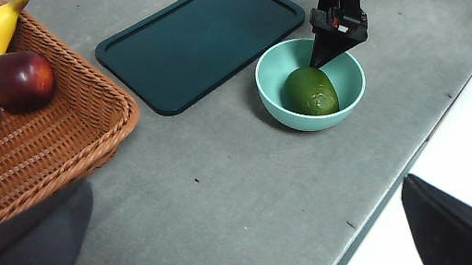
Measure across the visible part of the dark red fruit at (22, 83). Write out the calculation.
Actual size ≈ 6.7 cm
Edge pixels: (17, 52), (27, 112)
Size in pixels = √((27 − 17)² + (112 − 52)²) = 61 px
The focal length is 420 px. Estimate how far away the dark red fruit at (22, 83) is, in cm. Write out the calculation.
Distance = focal length × actual size ÷ size in pixels = 420 × 6.7 ÷ 61 = 46.1 cm
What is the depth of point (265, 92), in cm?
48.5
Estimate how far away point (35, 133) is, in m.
0.462
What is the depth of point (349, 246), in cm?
39.4
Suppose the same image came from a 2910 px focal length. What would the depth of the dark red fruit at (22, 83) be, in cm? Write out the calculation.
Distance = focal length × actual size ÷ size in pixels = 2910 × 6.7 ÷ 61 = 319.6 cm
